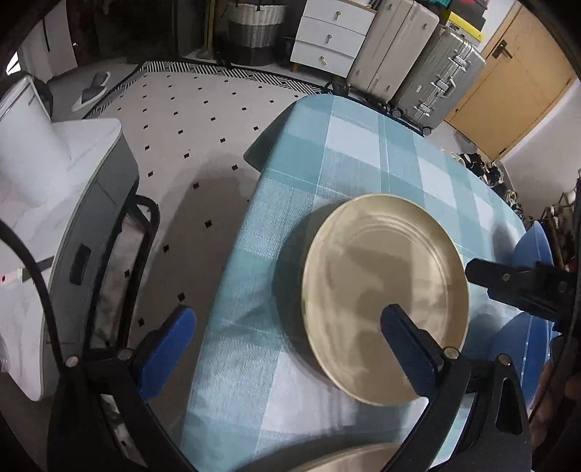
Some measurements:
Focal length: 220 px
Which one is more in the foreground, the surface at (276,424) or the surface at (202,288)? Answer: the surface at (276,424)
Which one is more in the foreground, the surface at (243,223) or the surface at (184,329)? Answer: the surface at (184,329)
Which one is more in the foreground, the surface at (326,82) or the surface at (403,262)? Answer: the surface at (403,262)
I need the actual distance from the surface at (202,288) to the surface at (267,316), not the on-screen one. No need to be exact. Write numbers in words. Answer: four hundred fifty-five millimetres
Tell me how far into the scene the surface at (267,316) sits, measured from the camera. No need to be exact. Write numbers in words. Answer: one hundred sixty-five millimetres
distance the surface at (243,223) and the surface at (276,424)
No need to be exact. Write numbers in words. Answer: one hundred seventy-two millimetres
